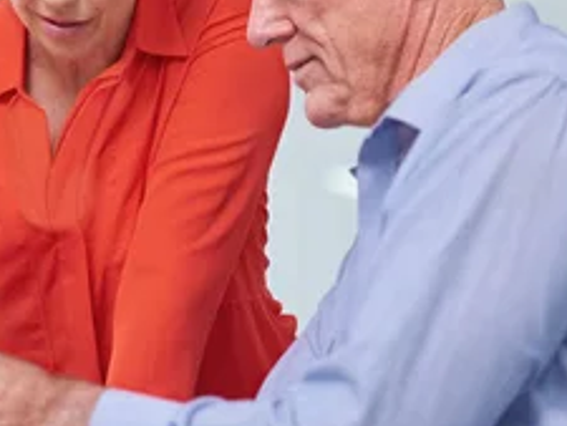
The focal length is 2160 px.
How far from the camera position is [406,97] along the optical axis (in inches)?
67.9

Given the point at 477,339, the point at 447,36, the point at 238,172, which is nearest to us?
the point at 477,339

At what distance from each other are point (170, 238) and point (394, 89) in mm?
401

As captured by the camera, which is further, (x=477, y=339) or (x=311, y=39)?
(x=311, y=39)

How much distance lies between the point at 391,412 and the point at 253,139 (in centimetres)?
82

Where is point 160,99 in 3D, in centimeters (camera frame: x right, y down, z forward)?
(-13, -12, 233)

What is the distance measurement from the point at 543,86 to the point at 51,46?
2.75 ft

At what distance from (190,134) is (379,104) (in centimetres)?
43

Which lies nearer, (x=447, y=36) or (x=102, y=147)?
(x=447, y=36)

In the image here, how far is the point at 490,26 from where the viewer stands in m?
1.74

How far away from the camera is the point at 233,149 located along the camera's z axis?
226cm

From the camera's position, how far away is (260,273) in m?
2.42

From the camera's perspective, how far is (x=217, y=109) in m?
2.30

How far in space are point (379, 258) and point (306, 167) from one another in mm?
2817

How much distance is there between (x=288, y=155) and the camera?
174 inches

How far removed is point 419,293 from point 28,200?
2.83 ft

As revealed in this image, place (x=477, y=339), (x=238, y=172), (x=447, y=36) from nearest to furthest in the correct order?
1. (x=477, y=339)
2. (x=447, y=36)
3. (x=238, y=172)

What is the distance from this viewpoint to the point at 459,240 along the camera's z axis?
1546mm

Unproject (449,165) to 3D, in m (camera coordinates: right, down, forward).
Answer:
(0.12, -0.03, 1.59)

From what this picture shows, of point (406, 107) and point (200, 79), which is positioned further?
point (200, 79)

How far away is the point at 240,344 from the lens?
2.36 m

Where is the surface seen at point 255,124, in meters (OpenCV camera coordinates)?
(-0.03, -0.09, 2.31)

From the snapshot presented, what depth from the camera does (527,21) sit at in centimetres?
174
